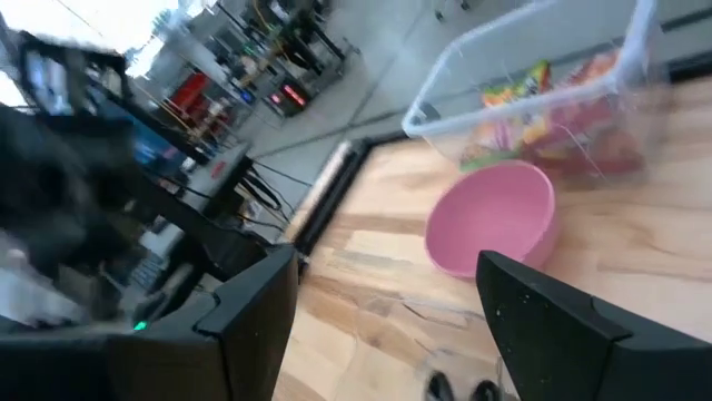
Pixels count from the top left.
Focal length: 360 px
Depth estimate for the point at x=150, y=192, please.
=> 602 millimeters
need distance the point at x=456, y=382 to the point at x=88, y=130
=> 394 millimeters
What's the camera's distance to the point at x=264, y=281?
=> 81 millimeters
what is distance between the point at x=150, y=192 and the point at x=199, y=82
=> 5035 millimeters
How far into the scene is the point at x=199, y=82, counting from the camera?
=> 5003 millimeters
Could you figure out which of the point at x=88, y=130 and the point at x=456, y=382 is farther away?
=> The point at x=456, y=382
